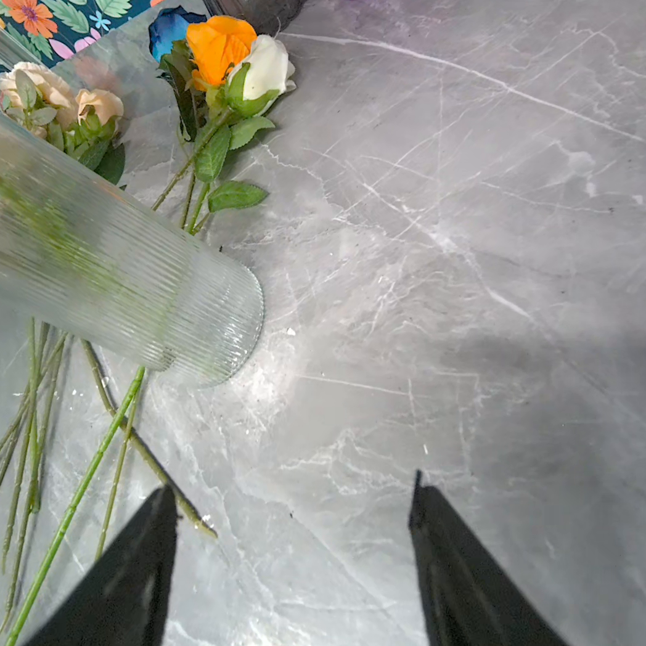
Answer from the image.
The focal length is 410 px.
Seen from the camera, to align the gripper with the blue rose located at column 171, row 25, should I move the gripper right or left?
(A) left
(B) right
A
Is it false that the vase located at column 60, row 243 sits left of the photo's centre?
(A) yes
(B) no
B
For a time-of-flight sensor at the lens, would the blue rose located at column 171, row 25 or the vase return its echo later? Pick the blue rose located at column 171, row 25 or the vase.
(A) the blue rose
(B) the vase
A
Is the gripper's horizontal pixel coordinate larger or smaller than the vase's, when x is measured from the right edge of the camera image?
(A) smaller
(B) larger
A
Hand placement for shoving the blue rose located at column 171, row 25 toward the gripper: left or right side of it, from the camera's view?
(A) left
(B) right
A
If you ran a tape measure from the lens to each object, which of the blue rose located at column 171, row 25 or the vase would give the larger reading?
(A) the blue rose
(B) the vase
A
